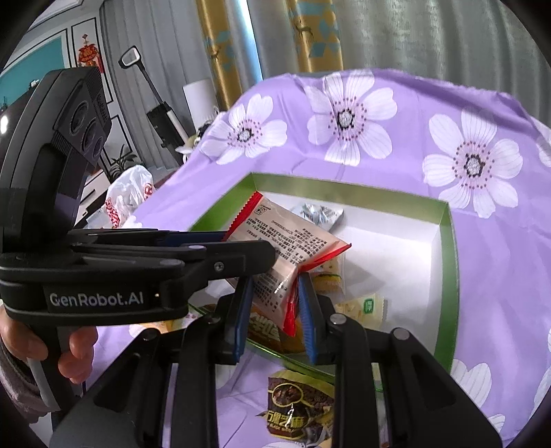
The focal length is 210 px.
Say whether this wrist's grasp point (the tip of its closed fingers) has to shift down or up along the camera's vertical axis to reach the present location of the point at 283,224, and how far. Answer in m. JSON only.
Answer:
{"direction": "up", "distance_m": 0.037}

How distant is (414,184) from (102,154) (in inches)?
98.18

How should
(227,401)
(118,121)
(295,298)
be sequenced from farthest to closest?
(118,121) → (227,401) → (295,298)

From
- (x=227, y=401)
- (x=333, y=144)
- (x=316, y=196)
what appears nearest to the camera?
(x=227, y=401)

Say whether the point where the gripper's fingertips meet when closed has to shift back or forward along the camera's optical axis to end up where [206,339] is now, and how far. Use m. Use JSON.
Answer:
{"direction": "back", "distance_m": 0.068}

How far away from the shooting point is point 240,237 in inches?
5.45

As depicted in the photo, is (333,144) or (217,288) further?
(333,144)

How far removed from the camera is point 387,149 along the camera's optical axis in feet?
1.242

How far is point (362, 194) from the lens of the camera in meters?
0.232

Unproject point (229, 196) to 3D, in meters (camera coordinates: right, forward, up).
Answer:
(-0.062, 0.271, 0.037)

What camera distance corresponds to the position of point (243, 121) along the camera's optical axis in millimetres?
555

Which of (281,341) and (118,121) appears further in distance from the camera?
(118,121)

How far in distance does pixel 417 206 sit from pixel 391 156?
230 mm

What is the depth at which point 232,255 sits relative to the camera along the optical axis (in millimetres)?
97

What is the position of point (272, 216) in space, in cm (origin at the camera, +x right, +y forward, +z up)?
(-0.3, 14.0, 0.6)

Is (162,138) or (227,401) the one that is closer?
(227,401)

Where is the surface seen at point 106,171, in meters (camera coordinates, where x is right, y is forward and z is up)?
(-1.780, 1.634, 0.568)

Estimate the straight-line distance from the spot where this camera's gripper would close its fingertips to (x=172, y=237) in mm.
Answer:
77

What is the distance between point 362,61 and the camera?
1.934 feet

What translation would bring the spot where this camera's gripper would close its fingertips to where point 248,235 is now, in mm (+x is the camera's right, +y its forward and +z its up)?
(-19, 7, 30)

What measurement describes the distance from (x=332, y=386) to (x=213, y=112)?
3.869 ft

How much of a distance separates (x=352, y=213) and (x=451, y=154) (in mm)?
275

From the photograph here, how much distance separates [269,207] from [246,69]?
39.16 inches

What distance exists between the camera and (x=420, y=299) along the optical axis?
174 millimetres

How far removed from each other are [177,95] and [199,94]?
1.484ft

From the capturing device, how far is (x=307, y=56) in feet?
2.119

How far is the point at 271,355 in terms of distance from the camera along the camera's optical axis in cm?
11.9
